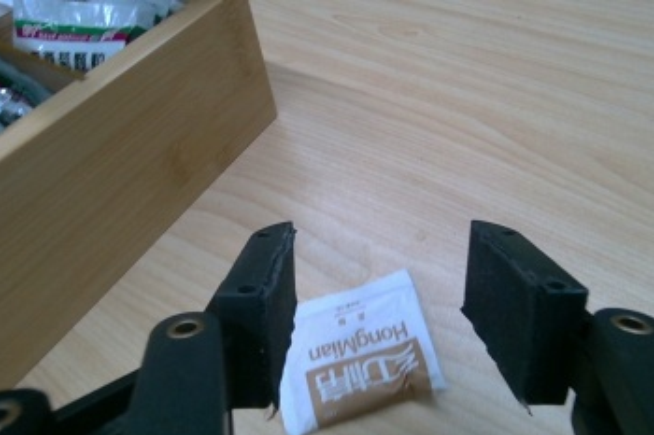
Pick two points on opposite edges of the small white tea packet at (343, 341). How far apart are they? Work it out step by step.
Actual size ≈ 4.6 cm
Endpoints: (329, 295), (366, 411)
Size in the image = √((366 − 329)² + (411 − 295)²) = 122 px
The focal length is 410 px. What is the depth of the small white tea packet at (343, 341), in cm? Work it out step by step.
Depth = focal length × actual size / size in the image = 410 × 4.6 / 122 = 15.5 cm
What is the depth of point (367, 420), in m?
0.143
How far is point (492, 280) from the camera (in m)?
0.086
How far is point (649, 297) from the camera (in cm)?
16.2
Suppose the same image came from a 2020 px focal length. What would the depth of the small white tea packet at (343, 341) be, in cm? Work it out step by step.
Depth = focal length × actual size / size in the image = 2020 × 4.6 / 122 = 76.2 cm
